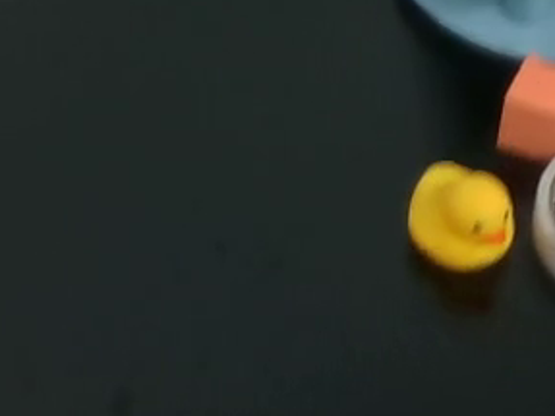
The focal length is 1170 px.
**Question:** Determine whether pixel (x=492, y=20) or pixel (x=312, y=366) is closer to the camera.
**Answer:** pixel (x=312, y=366)

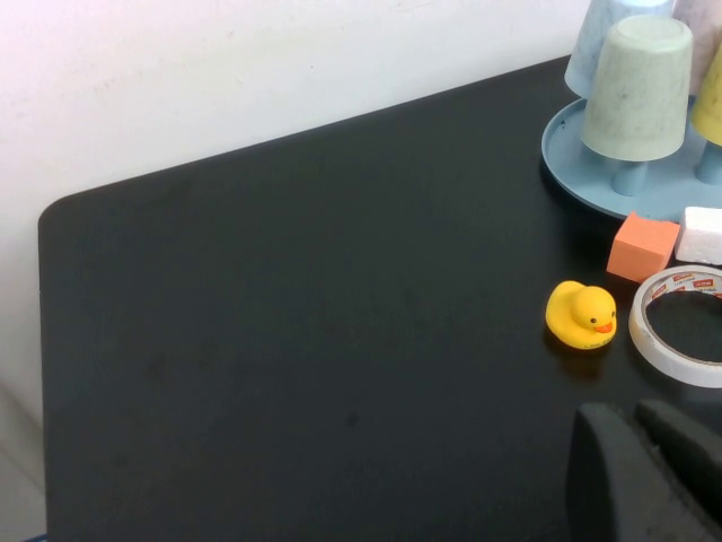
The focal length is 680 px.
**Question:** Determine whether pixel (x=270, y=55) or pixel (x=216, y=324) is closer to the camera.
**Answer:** pixel (x=216, y=324)

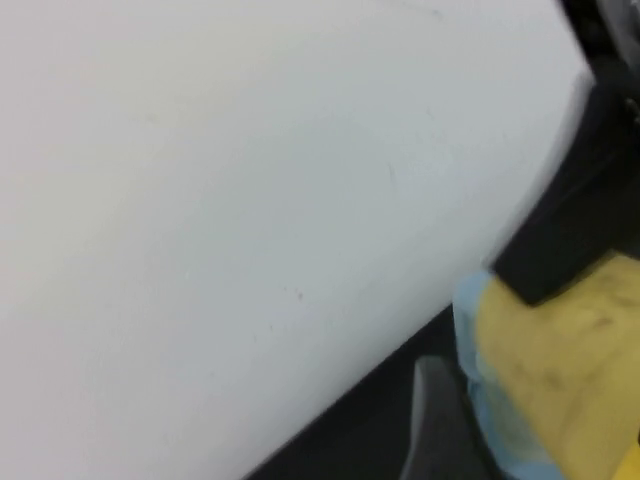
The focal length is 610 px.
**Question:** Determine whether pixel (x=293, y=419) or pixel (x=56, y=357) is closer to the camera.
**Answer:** pixel (x=56, y=357)

